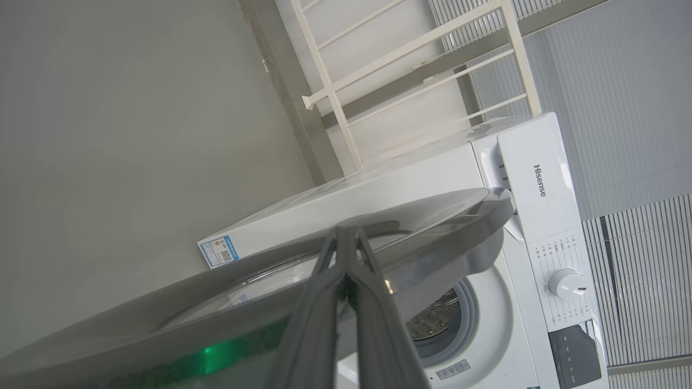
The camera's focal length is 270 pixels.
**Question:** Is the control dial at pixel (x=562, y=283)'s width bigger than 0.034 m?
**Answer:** yes

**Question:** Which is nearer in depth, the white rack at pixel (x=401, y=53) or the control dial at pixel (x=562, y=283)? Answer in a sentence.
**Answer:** Looking at the white rack at pixel (x=401, y=53) and the control dial at pixel (x=562, y=283), the camera sits closer to the control dial.

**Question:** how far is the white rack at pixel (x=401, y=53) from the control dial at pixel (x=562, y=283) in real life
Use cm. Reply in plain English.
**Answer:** Straight-line distance, the control dial at pixel (x=562, y=283) to the white rack at pixel (x=401, y=53): 102.8 cm.

